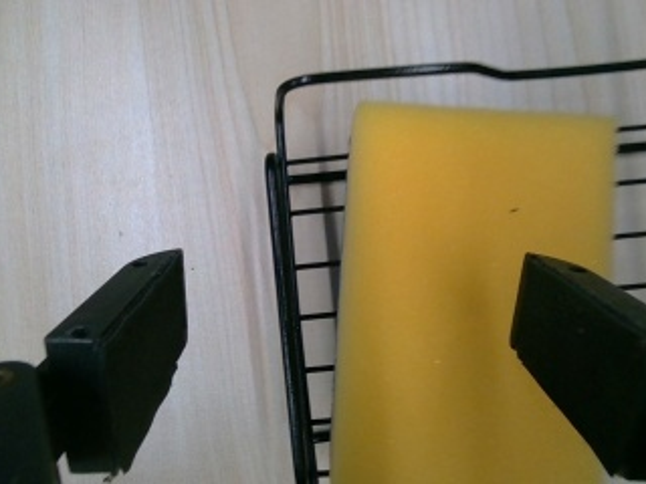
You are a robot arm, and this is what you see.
From the lens, the sponge at pixel x=473, y=273 is about 116 mm away.
Subtracting the depth of pixel x=511, y=162 from that of pixel x=618, y=132 gives 70 mm.
Between the sponge at pixel x=473, y=273 and pixel x=523, y=113, the distance is 46 mm.
Pixel x=103, y=251 appears at a camera distance of 181 mm.
Between pixel x=523, y=113 and pixel x=574, y=390, the greater distance from the camera belongs to pixel x=523, y=113.
The scene depth at pixel x=170, y=85 is 184 mm.
Between pixel x=170, y=85 and pixel x=574, y=390, the distance is 178 mm.
The distance between the lens and pixel x=420, y=75 is 186 mm.
